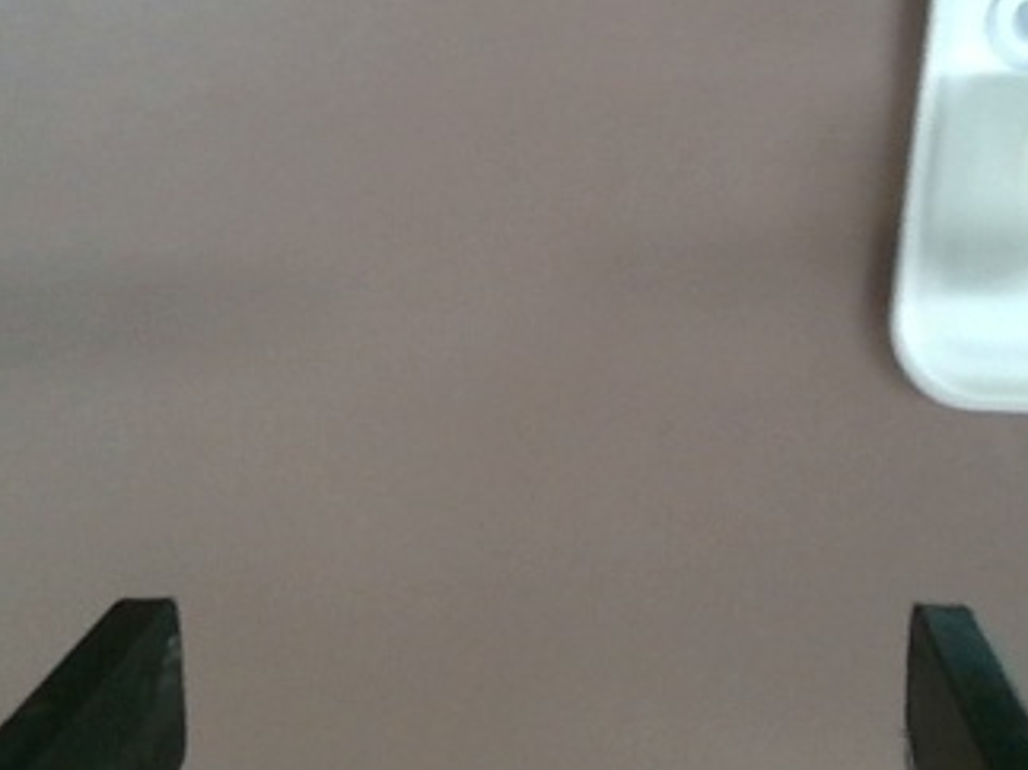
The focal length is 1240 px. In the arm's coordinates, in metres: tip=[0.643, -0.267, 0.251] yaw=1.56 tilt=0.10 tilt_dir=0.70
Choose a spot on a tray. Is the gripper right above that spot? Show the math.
Tray: at (997, 322)
Spot straight below the gripper: (541, 265)
Error right in the picture ≈ 0.157 m
Error up in the picture ≈ -0.025 m
Picture right, in the arm's axes = (cos(yaw), sin(yaw)) = (cos(1.56), sin(1.56)) = (0.011, 1.000)
Picture up, in the arm's axes = (-sin(yaw), cos(yaw)) = (-1.000, 0.011)
Move = error right × picture right + error up × picture up = 0.157 × (0.011, 1.000) + (-0.025) × (-1.000, 0.011) = (0.027, 0.157) m
New position = tip + move = (0.643, -0.267) + (0.027, 0.157) = (0.670, -0.110) m
Length of the move = √(0.027² + 0.157²) = 0.159 m
Lined up (within 0.02 m)? 0.159 ≥ 0.02, so no
